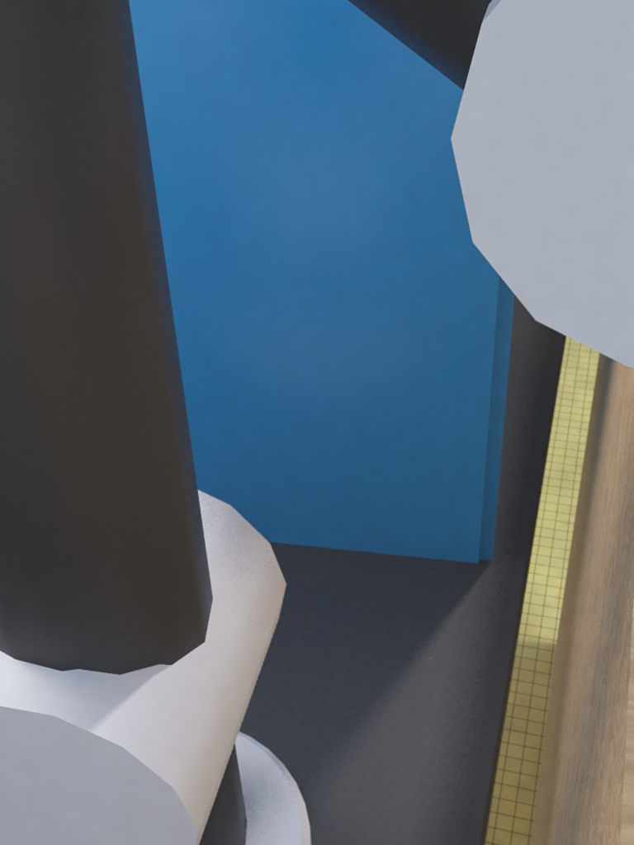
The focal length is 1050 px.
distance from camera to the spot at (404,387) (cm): 58.6
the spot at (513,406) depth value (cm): 78.5
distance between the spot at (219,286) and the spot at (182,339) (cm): 4.4
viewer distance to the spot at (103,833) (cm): 37.0
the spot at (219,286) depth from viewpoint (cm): 56.7
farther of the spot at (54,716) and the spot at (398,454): spot at (398,454)
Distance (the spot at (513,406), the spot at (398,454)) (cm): 19.8
